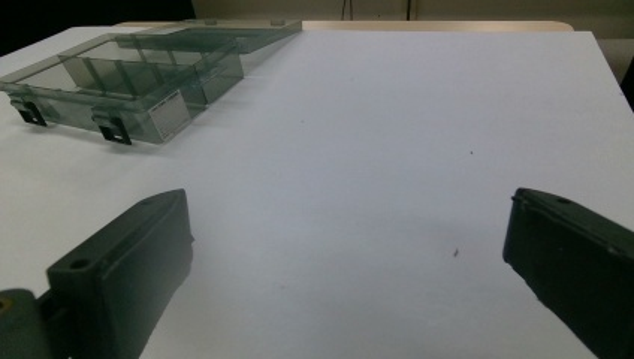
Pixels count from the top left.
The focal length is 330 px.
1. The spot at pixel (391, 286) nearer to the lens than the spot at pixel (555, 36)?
Yep
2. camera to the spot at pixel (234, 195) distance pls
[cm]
21
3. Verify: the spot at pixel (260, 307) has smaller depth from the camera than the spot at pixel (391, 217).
Yep
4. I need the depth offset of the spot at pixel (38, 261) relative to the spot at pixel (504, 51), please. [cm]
-12
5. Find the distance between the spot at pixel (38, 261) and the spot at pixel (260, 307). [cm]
14
